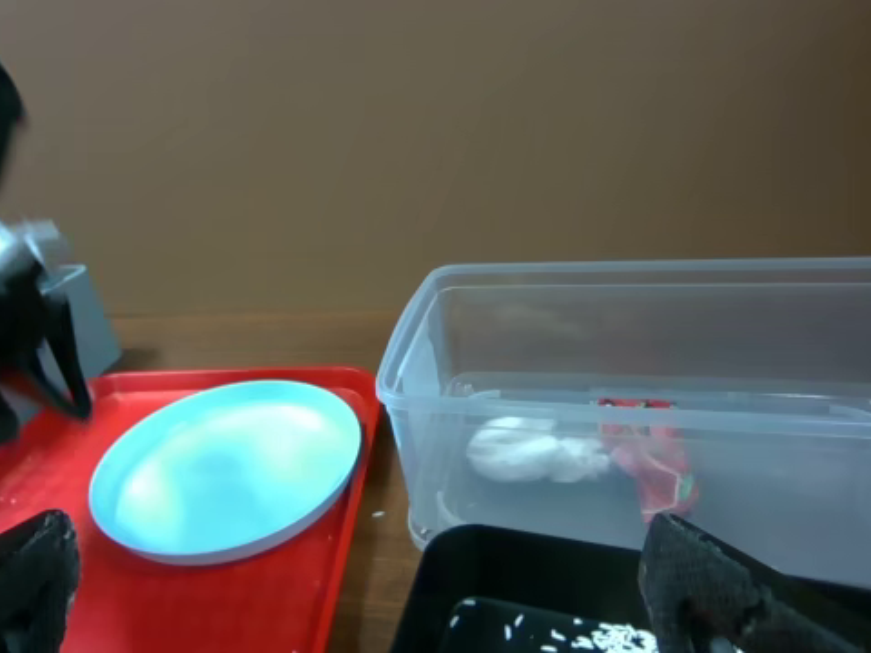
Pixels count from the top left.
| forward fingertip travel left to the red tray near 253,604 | 5.8 inches. |
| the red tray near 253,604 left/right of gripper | Left. |
